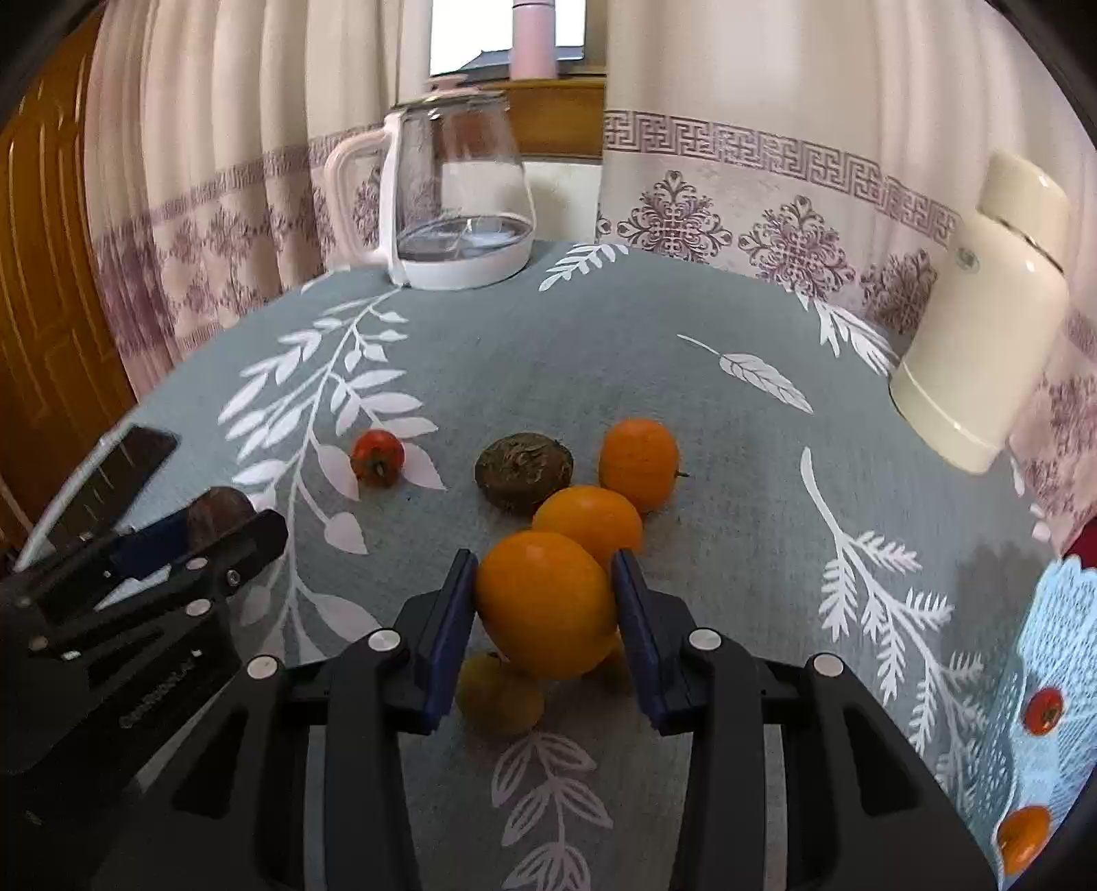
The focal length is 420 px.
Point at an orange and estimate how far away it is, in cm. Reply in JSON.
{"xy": [546, 607], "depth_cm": 10.0}
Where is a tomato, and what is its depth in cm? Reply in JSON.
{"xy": [378, 453], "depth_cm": 18.4}
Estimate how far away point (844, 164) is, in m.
0.286
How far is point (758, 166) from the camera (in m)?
0.351
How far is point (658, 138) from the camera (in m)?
0.359
